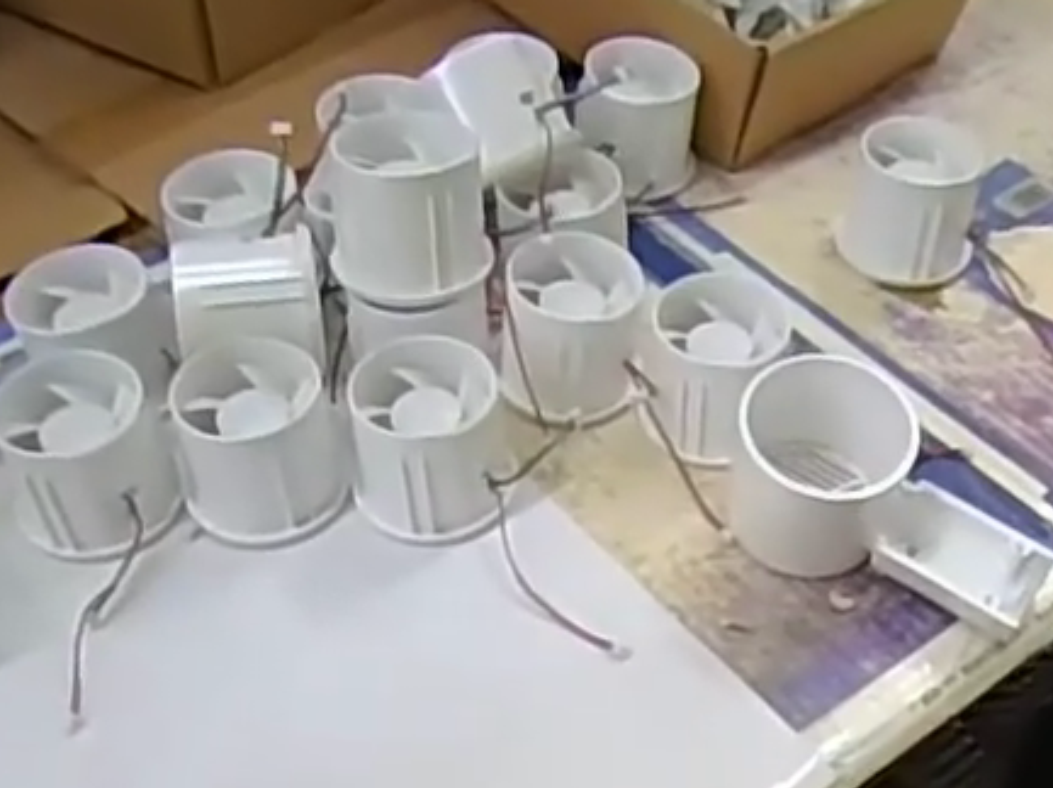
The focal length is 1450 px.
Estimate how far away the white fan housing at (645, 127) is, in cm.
64.2
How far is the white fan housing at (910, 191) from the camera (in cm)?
61.4
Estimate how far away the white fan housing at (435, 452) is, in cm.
51.5
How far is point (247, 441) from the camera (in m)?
0.491
